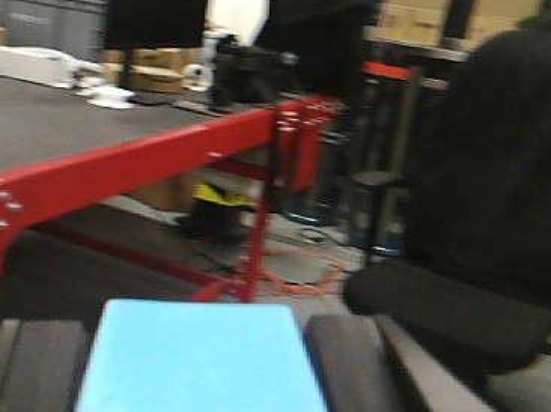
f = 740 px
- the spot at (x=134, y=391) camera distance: 0.3 feet
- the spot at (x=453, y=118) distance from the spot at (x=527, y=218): 1.3 feet
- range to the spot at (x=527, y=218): 7.4 feet
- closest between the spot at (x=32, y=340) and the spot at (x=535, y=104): the spot at (x=32, y=340)
